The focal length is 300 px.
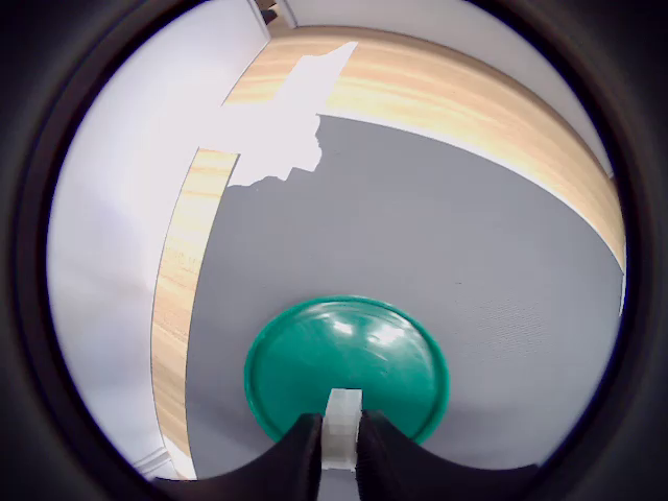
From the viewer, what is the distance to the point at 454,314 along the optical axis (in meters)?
0.108

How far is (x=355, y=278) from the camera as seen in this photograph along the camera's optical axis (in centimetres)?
11.6

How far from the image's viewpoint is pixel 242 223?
0.127 m

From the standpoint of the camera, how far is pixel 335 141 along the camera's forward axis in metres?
0.125

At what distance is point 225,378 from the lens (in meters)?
0.120

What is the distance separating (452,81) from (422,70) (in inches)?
0.74

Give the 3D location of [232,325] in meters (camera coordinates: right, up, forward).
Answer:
(-0.047, -0.030, 0.122)

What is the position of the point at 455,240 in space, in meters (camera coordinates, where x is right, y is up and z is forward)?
(0.048, 0.007, 0.112)

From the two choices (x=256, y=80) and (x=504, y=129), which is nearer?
(x=504, y=129)

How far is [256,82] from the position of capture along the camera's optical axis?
13.8cm

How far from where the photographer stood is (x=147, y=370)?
0.125 m

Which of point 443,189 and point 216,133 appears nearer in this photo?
point 443,189

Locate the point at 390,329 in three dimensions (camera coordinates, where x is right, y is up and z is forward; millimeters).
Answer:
(20, -26, 108)

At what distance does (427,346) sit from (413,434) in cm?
4.4

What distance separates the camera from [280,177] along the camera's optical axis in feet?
0.414

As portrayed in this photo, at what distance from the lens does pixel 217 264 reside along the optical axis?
0.414 feet

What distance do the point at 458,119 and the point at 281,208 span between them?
98 mm

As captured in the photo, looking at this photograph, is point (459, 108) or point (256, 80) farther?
point (256, 80)

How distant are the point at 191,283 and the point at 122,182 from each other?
0.221 feet

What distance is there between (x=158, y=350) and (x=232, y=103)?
0.497ft

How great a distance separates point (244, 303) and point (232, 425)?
2.74 inches
